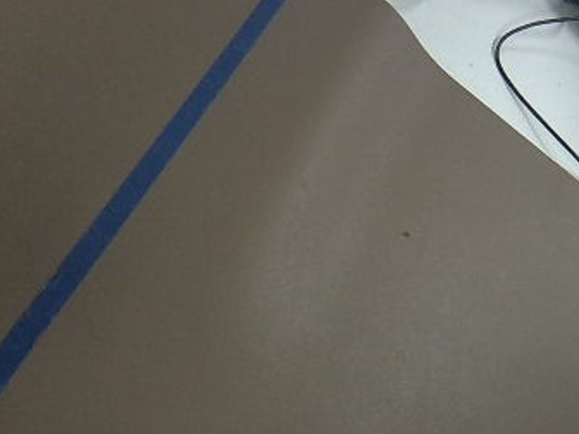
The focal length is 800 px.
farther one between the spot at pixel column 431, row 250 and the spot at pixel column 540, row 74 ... the spot at pixel column 540, row 74
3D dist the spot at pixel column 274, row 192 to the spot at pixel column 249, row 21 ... 3.8 in
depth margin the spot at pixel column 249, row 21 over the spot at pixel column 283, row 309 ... 2.5 in
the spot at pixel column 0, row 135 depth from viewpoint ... 13.3 in
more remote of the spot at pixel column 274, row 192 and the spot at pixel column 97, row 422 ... the spot at pixel column 274, row 192
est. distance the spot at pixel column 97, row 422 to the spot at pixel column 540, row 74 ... 20.6 in
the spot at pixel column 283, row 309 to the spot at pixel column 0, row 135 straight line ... 5.3 in
